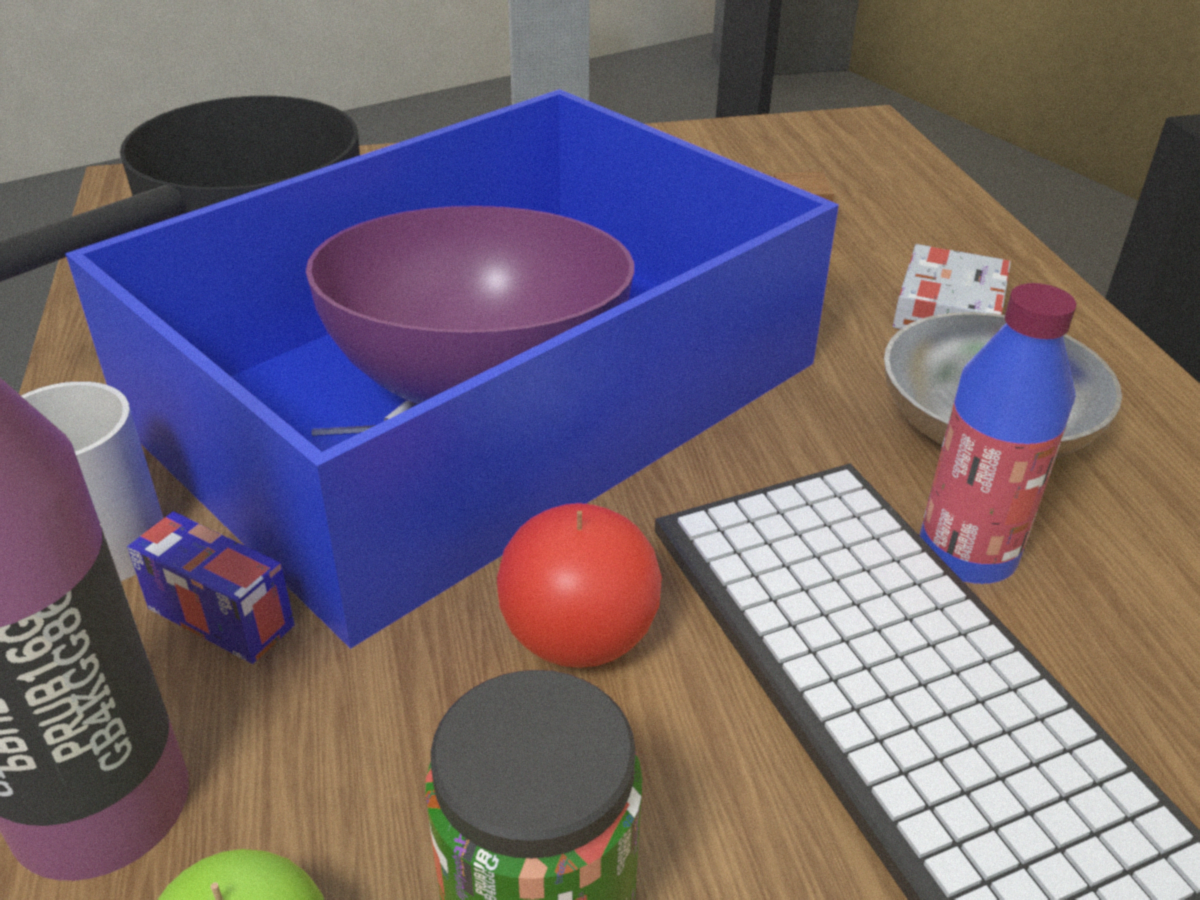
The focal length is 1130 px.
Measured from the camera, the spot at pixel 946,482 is 0.59 m away.
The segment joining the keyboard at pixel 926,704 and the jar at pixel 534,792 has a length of 0.22 m.
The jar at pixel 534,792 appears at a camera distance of 0.39 m.
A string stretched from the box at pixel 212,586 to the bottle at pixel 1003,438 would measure 0.39 m.
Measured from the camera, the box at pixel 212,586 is 0.54 m away.
